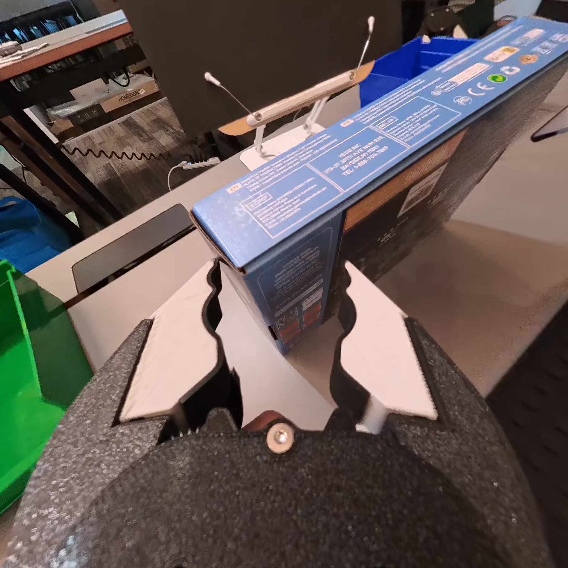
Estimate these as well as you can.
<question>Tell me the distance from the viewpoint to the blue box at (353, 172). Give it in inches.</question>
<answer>That's 6 in.</answer>
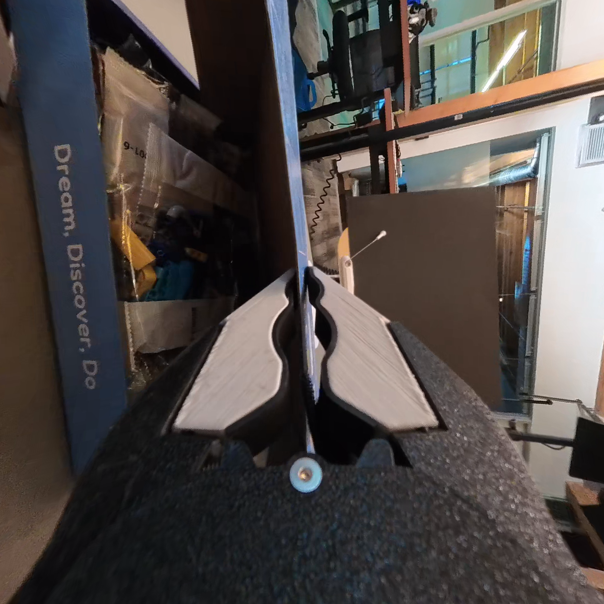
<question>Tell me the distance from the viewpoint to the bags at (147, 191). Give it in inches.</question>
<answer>That's 8 in.</answer>
